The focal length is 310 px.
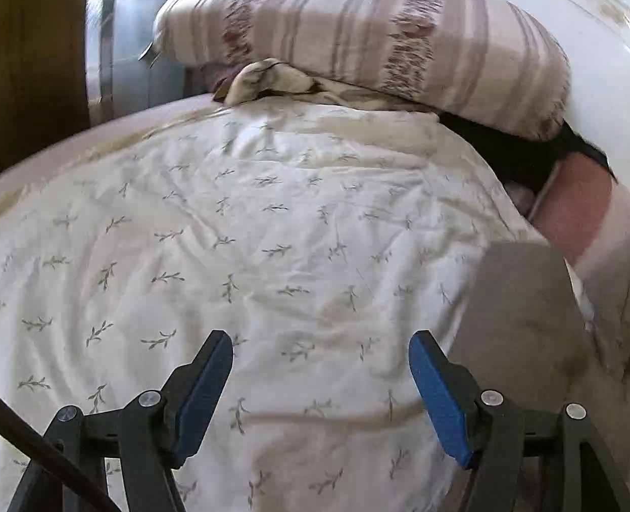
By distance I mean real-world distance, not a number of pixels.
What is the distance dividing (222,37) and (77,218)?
15.40 inches

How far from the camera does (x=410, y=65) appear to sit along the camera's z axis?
373 millimetres

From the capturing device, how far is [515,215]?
39.9 centimetres

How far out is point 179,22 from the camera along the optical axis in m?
0.40

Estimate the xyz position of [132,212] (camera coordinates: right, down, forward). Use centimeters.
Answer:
(-16.6, -3.9, 24.6)

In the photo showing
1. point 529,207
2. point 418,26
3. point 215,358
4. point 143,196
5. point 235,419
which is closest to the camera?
point 215,358

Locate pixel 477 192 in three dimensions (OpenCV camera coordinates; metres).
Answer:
(0.246, -0.096, 0.419)

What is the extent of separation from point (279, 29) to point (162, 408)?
500mm

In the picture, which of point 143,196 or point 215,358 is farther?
point 143,196

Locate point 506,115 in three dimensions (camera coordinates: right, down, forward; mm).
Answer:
(293, -215, 377)

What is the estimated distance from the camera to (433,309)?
282 millimetres

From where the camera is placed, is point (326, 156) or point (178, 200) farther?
point (326, 156)

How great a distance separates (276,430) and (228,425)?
0.098 feet

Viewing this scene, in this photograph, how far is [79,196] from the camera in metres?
0.23

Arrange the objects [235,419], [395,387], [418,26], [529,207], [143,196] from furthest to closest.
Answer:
[529,207], [418,26], [143,196], [395,387], [235,419]

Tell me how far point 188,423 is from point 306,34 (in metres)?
0.49

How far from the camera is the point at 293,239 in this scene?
289 millimetres

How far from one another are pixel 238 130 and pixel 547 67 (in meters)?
0.46

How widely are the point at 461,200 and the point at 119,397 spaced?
1.455ft

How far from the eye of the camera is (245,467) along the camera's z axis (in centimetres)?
14.9

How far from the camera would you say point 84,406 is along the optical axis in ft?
0.46

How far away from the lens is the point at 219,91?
0.40 metres
